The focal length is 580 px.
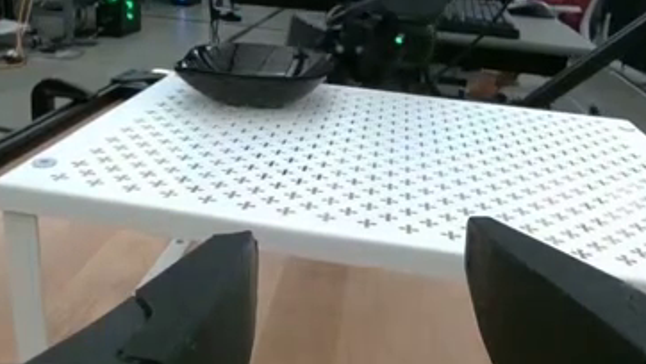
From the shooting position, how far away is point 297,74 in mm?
358

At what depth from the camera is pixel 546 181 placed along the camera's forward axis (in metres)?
0.283

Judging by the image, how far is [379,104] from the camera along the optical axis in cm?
38.2

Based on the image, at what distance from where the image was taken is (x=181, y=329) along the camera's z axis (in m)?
0.068

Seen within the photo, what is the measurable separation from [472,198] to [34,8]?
387.9 centimetres

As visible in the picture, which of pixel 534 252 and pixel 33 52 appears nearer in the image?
pixel 534 252

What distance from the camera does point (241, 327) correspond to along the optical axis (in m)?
0.092

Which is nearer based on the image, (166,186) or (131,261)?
(166,186)

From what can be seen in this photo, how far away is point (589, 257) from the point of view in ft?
0.721

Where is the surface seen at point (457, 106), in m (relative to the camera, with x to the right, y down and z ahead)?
(0.091, -0.052, 0.391)

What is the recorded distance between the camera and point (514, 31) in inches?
43.42

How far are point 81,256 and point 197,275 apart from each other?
39.3 cm

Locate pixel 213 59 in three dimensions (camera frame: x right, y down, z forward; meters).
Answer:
(-0.069, -0.077, 0.357)

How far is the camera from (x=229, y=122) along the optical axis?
32.7cm

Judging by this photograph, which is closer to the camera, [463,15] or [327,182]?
[327,182]

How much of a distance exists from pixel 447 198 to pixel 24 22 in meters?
3.657

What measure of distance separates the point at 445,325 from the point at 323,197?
0.198m

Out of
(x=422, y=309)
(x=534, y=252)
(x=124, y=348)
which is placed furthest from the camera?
(x=422, y=309)

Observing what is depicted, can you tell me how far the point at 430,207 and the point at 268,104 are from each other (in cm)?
12.9

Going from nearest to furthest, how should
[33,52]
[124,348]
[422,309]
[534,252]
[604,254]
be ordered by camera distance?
[124,348], [534,252], [604,254], [422,309], [33,52]

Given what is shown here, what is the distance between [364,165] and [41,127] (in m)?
0.472

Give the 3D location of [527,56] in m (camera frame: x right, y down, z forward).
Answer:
(0.385, -0.239, 1.088)

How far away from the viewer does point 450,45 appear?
1.080 m
